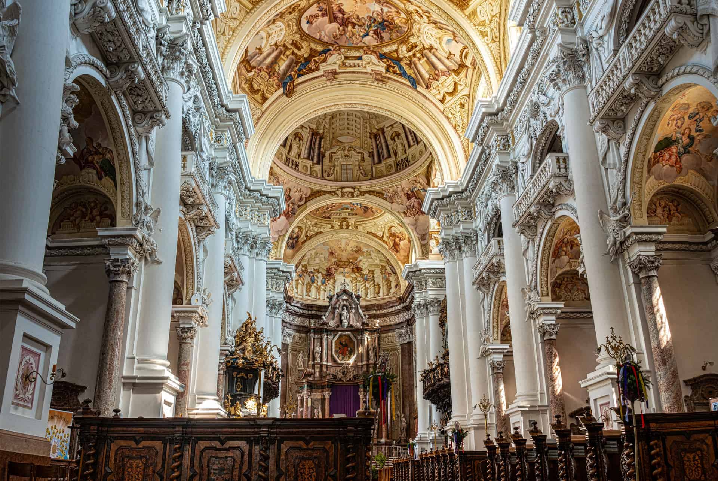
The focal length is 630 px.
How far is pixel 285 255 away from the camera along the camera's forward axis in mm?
34438

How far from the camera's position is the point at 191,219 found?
14.5 metres

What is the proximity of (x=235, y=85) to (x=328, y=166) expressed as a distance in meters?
11.6

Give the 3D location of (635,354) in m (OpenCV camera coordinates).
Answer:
(4.47, 1.84, 10.17)

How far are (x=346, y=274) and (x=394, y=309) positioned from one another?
4.07 m

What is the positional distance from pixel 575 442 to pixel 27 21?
27.4ft

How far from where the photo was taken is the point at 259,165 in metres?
23.4

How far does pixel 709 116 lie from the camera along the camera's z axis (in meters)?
10.3

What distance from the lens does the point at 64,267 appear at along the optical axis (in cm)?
1145

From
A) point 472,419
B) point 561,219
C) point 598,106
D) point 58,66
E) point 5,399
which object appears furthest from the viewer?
point 472,419

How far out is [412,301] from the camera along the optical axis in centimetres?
3206

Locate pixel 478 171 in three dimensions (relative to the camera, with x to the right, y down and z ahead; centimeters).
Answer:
(389, -224, 2045)

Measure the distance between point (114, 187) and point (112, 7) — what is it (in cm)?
331

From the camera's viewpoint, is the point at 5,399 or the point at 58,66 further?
the point at 58,66

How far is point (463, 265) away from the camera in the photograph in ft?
73.5

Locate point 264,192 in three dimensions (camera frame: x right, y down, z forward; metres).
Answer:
(-3.38, -1.73, 22.52)

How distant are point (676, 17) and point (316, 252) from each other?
98.2ft

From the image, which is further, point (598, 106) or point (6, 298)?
point (598, 106)

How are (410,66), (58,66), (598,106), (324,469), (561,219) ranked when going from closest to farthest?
(58,66)
(324,469)
(598,106)
(561,219)
(410,66)

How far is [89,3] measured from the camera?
328 inches

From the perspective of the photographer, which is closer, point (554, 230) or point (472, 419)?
point (554, 230)

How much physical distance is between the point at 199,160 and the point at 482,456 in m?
9.39

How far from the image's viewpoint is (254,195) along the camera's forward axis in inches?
873
